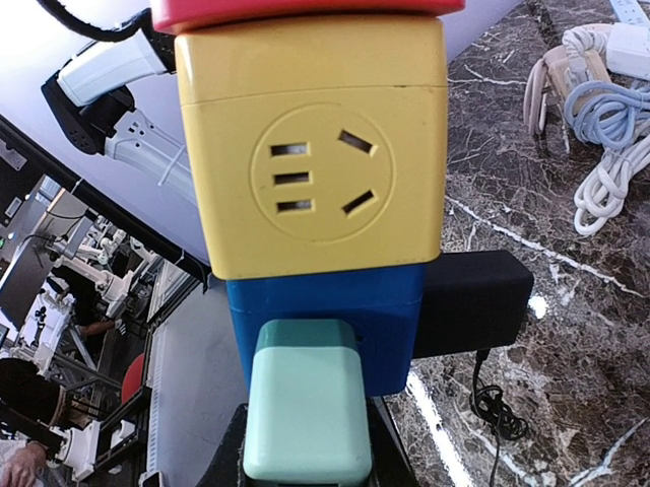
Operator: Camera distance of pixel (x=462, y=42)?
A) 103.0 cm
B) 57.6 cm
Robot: B
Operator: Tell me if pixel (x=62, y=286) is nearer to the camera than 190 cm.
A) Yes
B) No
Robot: B
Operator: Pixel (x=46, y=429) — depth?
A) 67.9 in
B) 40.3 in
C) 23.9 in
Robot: C
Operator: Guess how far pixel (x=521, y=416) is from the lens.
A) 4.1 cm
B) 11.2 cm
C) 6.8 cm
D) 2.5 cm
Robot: C
